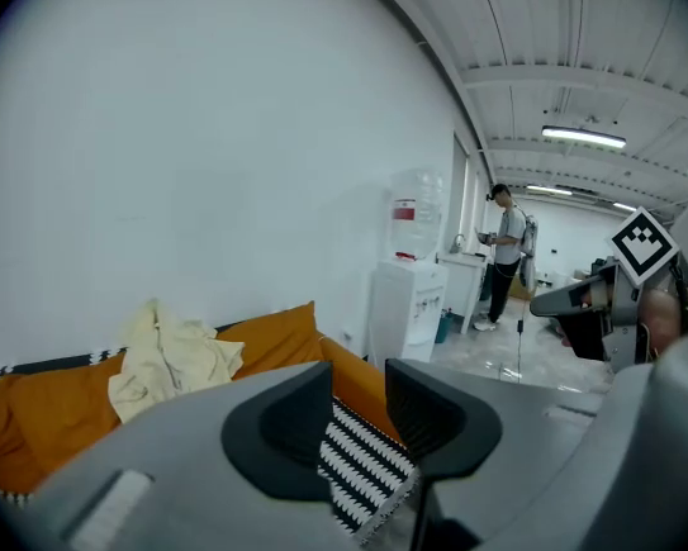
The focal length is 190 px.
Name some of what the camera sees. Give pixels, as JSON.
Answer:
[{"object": "cloth", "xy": [176, 359]}]

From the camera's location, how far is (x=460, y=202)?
110.79 inches

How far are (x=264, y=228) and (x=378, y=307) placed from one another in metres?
0.73

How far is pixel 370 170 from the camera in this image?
926 millimetres

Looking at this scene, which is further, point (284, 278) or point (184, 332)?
point (284, 278)

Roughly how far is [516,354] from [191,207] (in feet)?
8.16

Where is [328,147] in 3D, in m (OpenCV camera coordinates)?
(-0.070, -0.546, 0.721)

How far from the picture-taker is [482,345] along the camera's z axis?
1.58 metres

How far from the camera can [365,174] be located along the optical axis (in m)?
0.91

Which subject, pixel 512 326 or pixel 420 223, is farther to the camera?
pixel 512 326

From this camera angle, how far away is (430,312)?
0.95m

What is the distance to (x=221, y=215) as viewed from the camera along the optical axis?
52.5cm

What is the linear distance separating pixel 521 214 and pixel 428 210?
1564 mm

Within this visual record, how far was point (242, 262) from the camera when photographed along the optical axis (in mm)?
611

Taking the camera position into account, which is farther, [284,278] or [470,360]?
[470,360]

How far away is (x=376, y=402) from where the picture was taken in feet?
1.73

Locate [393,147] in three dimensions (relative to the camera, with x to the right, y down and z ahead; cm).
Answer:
(29.7, -78.6, 100.9)

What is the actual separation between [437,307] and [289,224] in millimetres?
856
